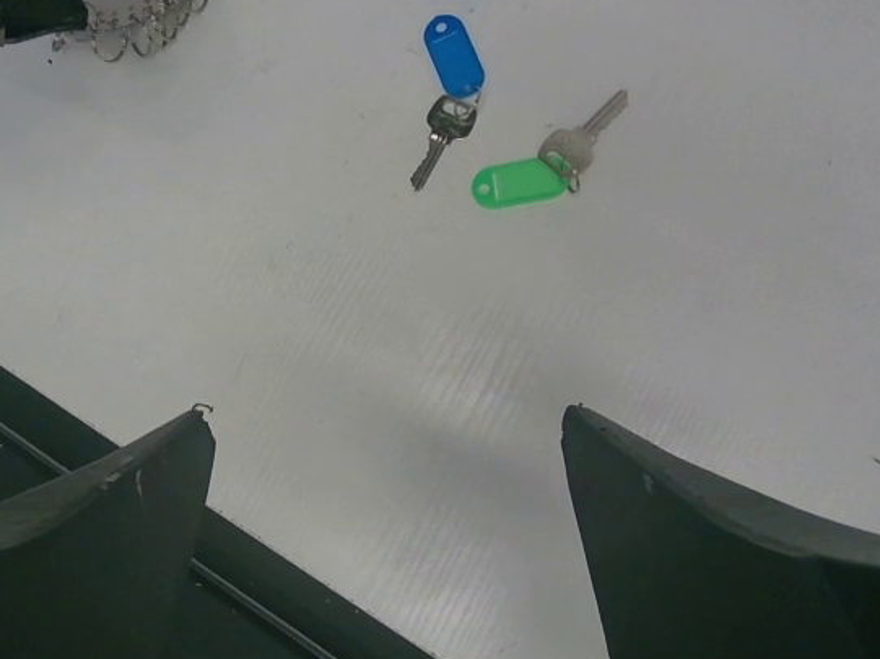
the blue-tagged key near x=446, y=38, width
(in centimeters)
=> 2.2 cm.
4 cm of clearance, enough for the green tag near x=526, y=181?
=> Yes.
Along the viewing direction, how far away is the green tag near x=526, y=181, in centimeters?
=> 31.7 cm.
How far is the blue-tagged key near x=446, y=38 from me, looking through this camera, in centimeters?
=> 33.3 cm.
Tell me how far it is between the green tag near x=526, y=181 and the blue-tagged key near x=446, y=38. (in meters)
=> 0.090 m.
